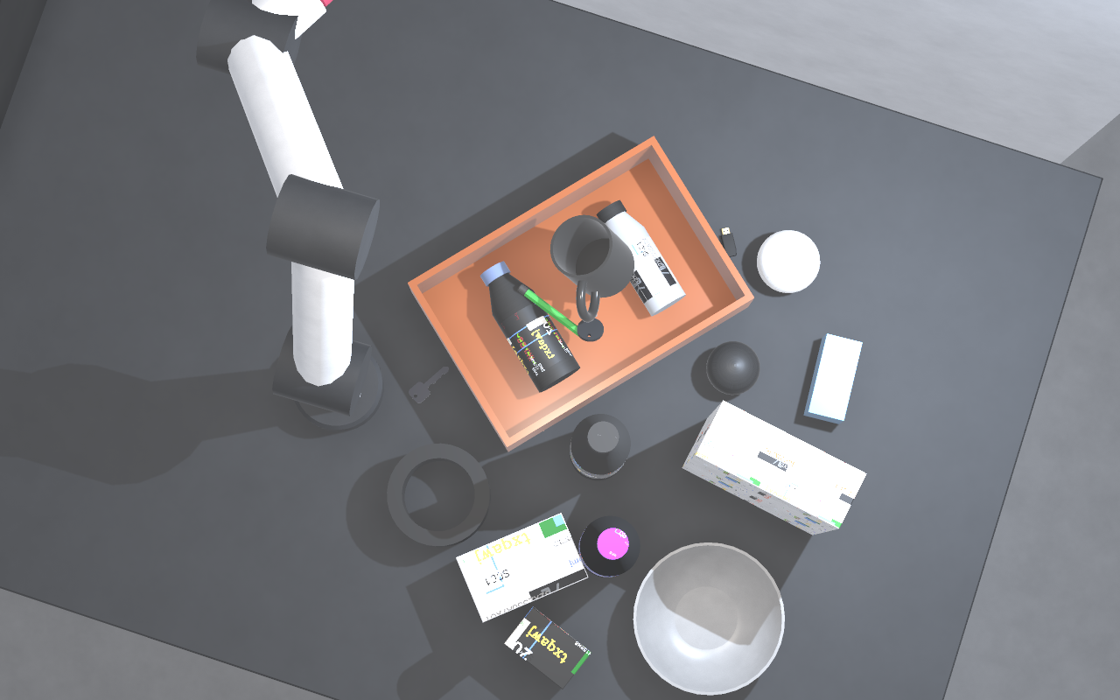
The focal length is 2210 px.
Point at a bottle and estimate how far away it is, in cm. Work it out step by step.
Location: (528, 330)
Opposite edges: (491, 267), (560, 381)
Size in pixels = √((560 − 491)² + (381 − 267)²) = 133 px
True size ≈ 14.2 cm
Distance from the camera = focal length × true size / size in pixels = 2210 × 14.2 / 133 = 236.0 cm
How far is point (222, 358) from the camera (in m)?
2.363
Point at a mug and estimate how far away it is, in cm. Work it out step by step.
Location: (591, 261)
Opposite edges: (555, 233), (615, 293)
Size in pixels = √((615 − 555)² + (293 − 233)²) = 85 px
True size ≈ 9.1 cm
Distance from the camera = focal length × true size / size in pixels = 2210 × 9.1 / 85 = 236.6 cm
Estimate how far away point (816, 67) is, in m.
2.695
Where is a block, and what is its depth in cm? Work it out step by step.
Location: (833, 378)
Opposite edges: (823, 419), (842, 338)
Size in pixels = √((842 − 823)² + (419 − 338)²) = 83 px
True size ≈ 8.8 cm
Distance from the camera = focal length × true size / size in pixels = 2210 × 8.8 / 83 = 234.3 cm
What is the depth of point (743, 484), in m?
2.183
